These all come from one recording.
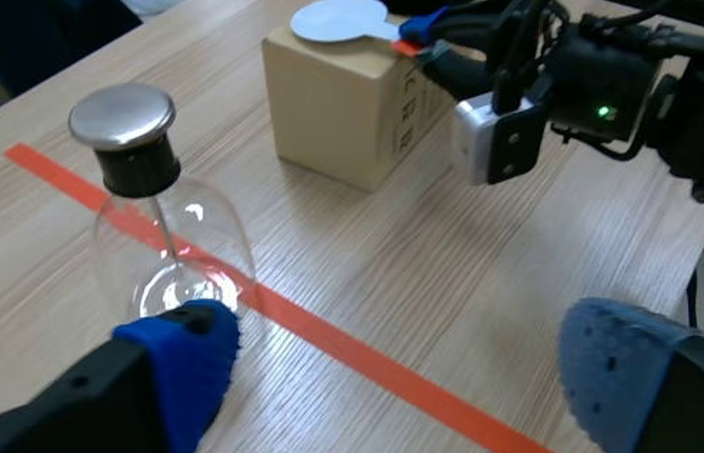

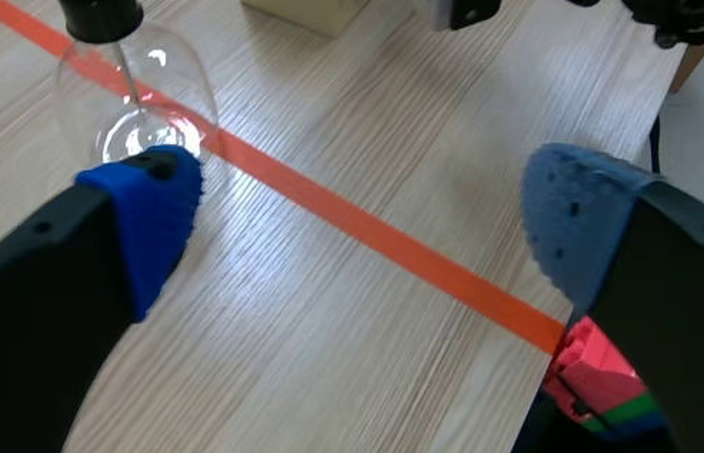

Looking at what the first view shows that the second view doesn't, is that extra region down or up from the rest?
Up
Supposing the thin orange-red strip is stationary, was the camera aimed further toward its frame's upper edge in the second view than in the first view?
No
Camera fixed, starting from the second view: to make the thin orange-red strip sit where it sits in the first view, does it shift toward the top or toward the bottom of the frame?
Toward the bottom
